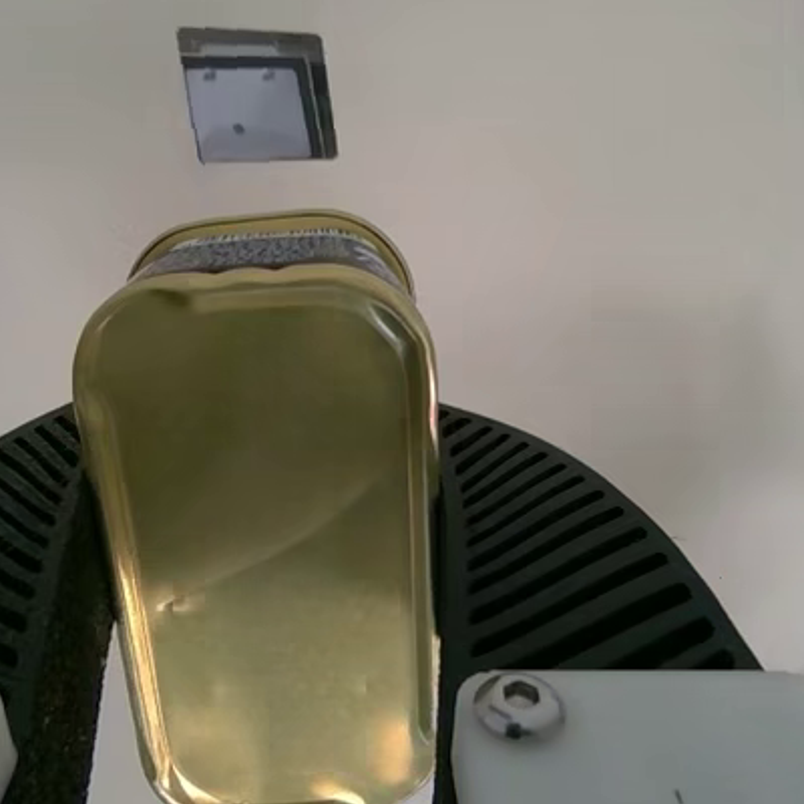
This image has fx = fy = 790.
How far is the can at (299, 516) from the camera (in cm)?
10.9
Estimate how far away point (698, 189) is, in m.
0.424
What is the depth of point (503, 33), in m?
0.363
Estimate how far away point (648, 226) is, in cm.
40.7
